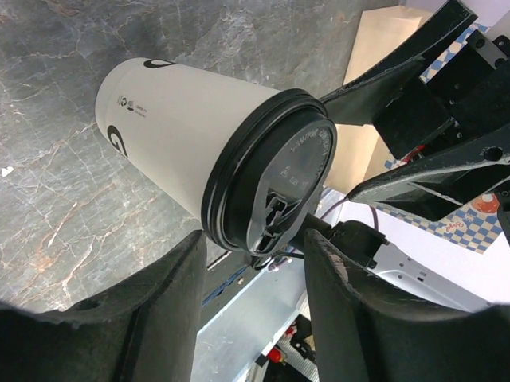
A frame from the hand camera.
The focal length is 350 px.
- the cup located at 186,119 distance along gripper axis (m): 0.045
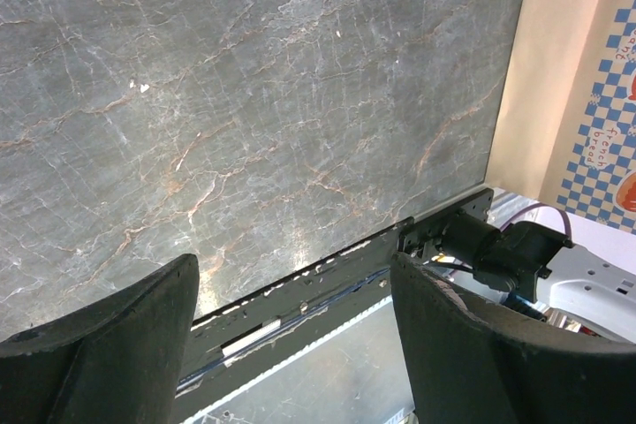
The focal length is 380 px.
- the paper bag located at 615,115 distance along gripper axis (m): 0.255
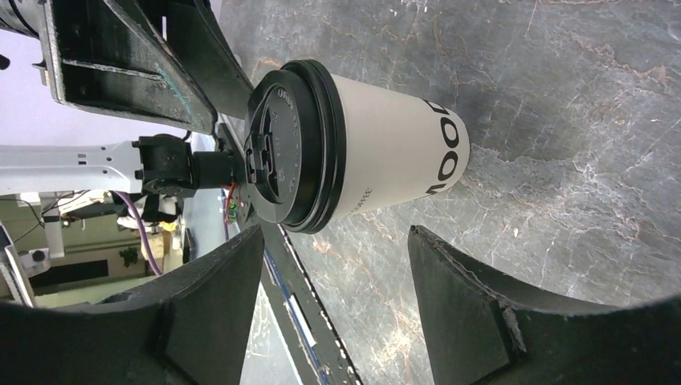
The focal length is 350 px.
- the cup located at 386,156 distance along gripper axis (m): 0.039
